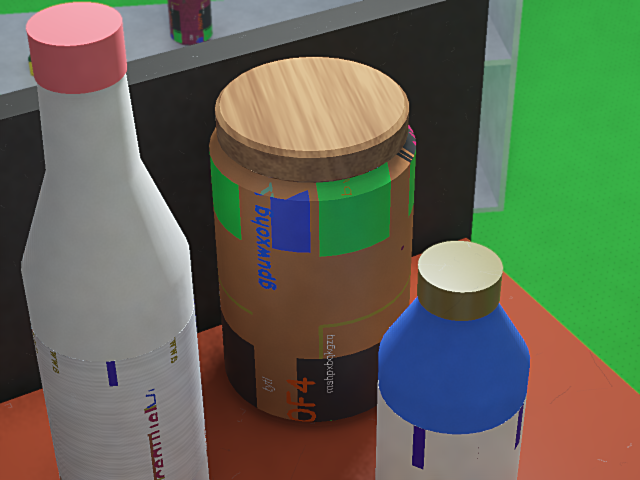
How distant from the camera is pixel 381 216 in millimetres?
527

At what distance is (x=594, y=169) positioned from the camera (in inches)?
79.38

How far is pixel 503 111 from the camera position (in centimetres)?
184.3

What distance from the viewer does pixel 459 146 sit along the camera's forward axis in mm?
680

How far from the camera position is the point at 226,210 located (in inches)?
21.10

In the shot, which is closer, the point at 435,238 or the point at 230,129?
the point at 230,129

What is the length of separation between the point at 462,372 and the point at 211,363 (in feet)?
0.637

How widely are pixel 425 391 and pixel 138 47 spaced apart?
55.82 inches

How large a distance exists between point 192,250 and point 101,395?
17.2 cm

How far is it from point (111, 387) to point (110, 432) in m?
0.023

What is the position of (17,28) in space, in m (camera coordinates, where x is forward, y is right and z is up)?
(1.862, -0.436, 0.305)

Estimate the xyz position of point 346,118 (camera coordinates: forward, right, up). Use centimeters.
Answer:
(52.2, 1.1, 4.9)

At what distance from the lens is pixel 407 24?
619 millimetres

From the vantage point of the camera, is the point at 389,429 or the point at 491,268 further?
the point at 389,429

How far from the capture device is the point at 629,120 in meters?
2.133

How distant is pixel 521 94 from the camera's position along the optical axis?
2205 millimetres

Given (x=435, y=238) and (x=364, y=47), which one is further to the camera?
(x=435, y=238)
